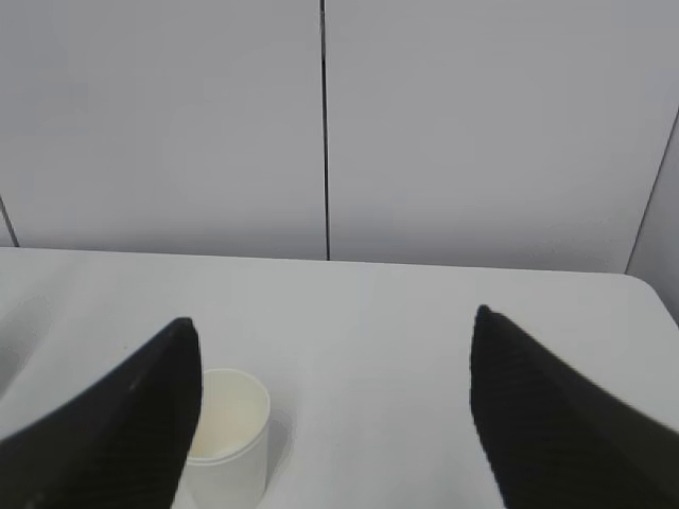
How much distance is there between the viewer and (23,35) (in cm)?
55.0

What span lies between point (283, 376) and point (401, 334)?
0.13m

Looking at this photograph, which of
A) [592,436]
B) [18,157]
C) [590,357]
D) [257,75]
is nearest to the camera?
[592,436]

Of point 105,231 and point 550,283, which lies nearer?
point 550,283

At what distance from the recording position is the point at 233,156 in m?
0.61

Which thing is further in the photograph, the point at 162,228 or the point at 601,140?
the point at 162,228

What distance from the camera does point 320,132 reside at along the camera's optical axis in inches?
23.30

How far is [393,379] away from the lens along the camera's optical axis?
479 mm

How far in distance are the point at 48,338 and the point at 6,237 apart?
0.23m

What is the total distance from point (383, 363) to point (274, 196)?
0.832 feet

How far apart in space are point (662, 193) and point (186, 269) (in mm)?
562

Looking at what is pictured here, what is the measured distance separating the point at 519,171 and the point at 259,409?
0.41 metres

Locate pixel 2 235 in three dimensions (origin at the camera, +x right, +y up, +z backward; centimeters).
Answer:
(-43.8, -0.1, -67.8)

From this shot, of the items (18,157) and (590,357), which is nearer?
(590,357)

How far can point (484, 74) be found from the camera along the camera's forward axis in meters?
0.55

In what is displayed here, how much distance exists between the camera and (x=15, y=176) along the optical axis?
0.64 meters

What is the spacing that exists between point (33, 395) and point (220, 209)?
11.07 inches

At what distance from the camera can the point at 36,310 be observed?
1.856 feet

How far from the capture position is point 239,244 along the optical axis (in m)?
0.68

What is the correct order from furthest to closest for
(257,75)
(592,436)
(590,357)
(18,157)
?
1. (18,157)
2. (257,75)
3. (590,357)
4. (592,436)

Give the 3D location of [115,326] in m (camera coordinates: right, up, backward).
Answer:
(-0.235, -0.094, -0.544)

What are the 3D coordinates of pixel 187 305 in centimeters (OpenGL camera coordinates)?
(-16.9, -7.7, -56.9)

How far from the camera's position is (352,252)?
0.68 m
